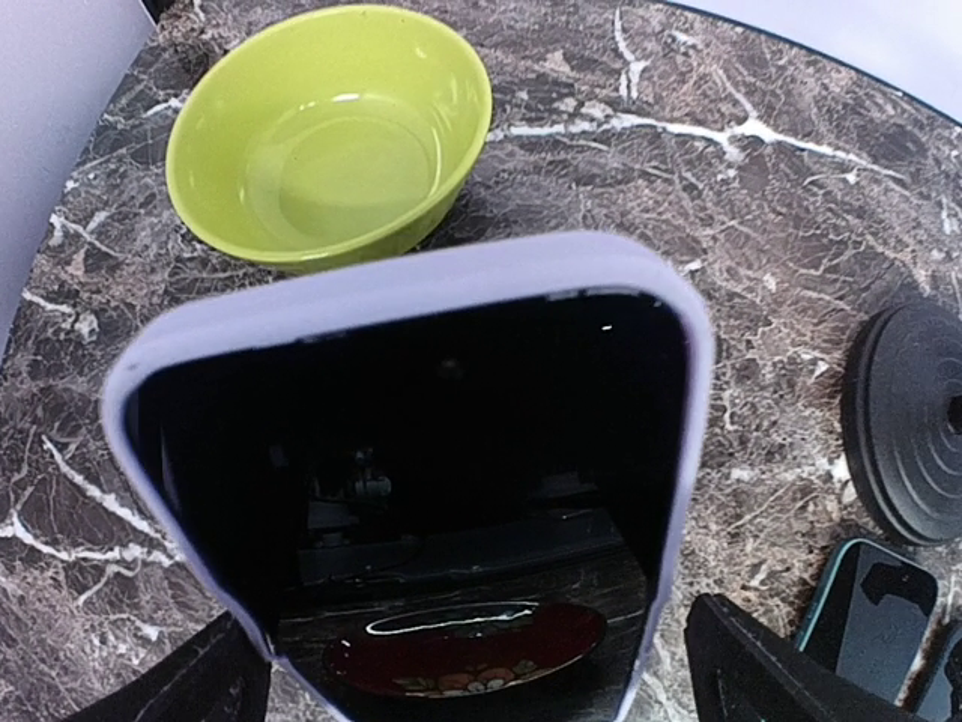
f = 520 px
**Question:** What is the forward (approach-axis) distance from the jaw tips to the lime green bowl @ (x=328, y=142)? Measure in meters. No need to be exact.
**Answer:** 0.15 meters.

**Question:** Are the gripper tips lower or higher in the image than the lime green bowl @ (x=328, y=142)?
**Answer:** Lower.

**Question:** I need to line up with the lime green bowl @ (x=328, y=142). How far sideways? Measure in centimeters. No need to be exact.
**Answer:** 6 centimeters left.

